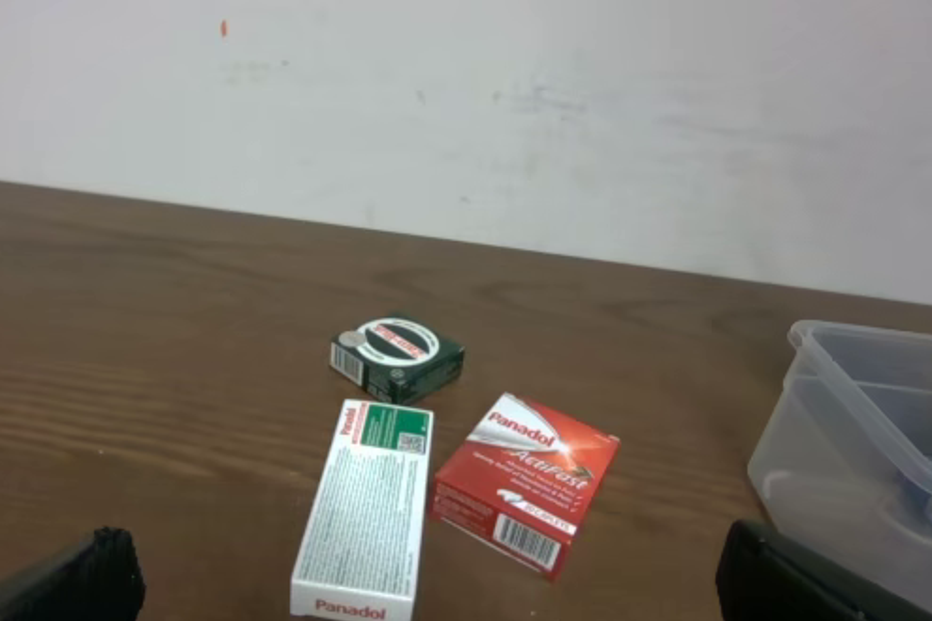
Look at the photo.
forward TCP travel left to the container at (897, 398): 21.9 centimetres.
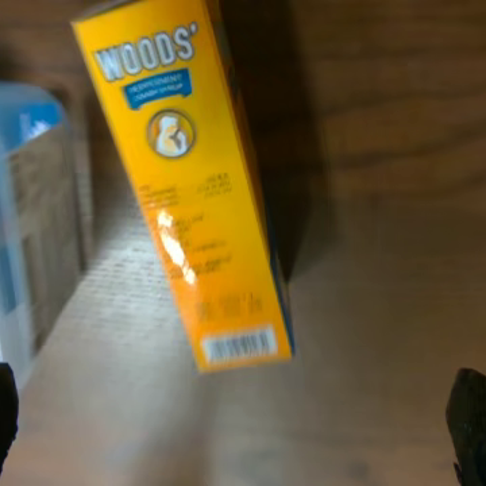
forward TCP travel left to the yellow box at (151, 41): 7.4 centimetres.
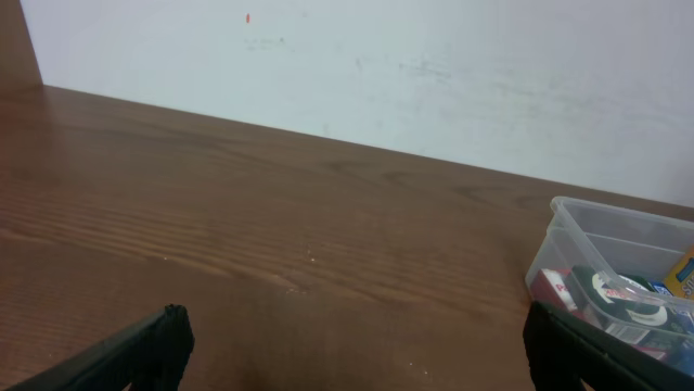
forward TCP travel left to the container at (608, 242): 23.4 centimetres.
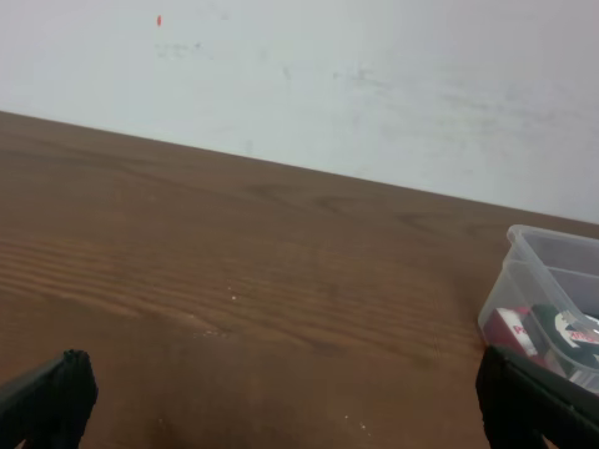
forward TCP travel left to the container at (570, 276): 23.4 centimetres.
